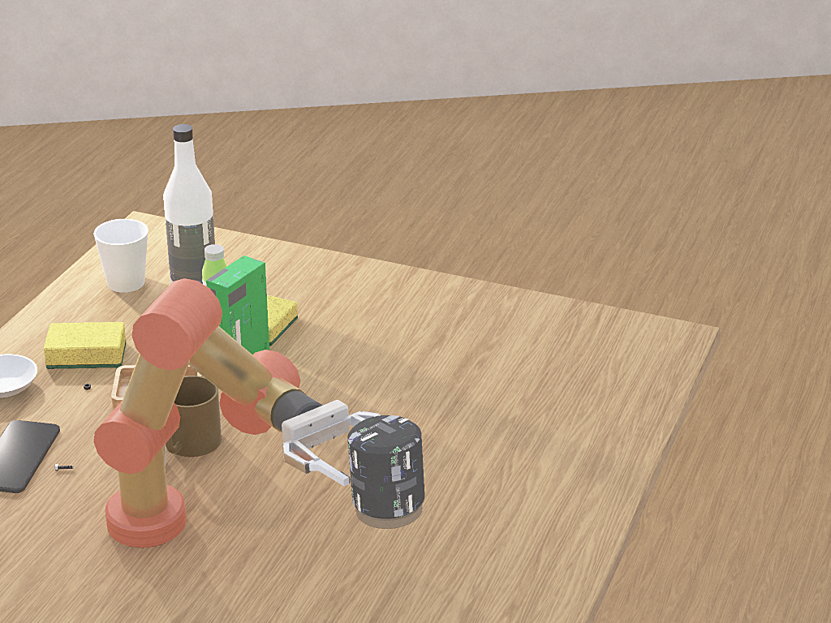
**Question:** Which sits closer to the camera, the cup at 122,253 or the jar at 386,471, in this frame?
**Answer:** jar

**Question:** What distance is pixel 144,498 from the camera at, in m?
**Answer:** 2.24

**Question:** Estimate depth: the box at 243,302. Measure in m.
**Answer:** 2.56

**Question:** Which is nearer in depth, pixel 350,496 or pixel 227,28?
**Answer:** pixel 350,496

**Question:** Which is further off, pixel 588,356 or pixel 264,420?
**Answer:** pixel 588,356

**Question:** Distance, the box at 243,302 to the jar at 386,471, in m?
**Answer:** 0.59

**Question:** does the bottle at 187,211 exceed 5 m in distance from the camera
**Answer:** no

